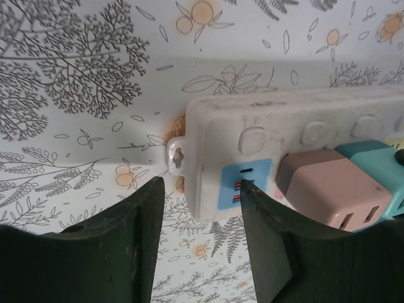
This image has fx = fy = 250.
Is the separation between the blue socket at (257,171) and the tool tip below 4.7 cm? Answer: Yes.
